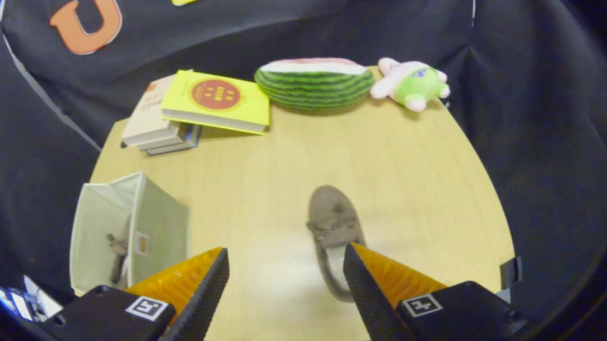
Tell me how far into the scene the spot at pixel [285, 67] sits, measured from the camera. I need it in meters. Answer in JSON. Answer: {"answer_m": 0.499}
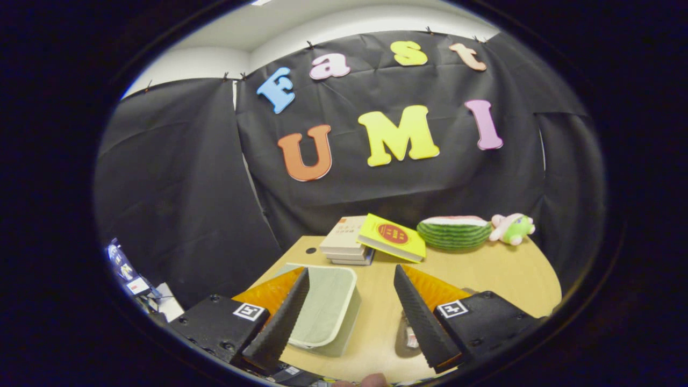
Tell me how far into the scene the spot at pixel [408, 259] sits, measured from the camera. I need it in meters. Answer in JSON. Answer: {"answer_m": 0.555}
